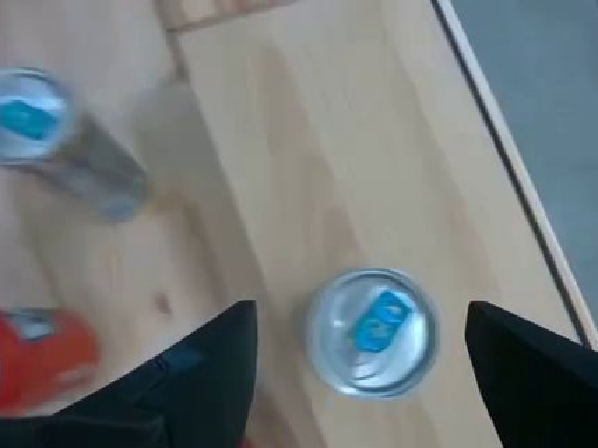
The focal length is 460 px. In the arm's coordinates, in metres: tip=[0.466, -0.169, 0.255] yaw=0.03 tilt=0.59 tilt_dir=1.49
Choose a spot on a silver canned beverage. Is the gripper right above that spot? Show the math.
Silver canned beverage: at (373, 332)
Spot straight below the gripper: (346, 335)
Gap right in the image ~ 0.010 m
Gap up in the image ~ 0.001 m
Image right, in the arm's axes = (cos(yaw), sin(yaw)) = (cos(0.03), sin(0.03)) = (1.000, 0.030)
Image up, in the arm's axes = (-sin(yaw), cos(yaw)) = (-0.030, 1.000)
Move = gap right * image right + gap up * image up = 0.010 * (1.000, 0.030) + 0.001 * (-0.030, 1.000) = (0.010, 0.001) m
Target = tip + move = (0.466, -0.169) + (0.010, 0.001) = (0.476, -0.168) m
Distance to move = sqrt(0.010**2 + 0.001**2) = 0.010 m
Lined up (within 0.02 m)? 0.010 < 0.02, so yes
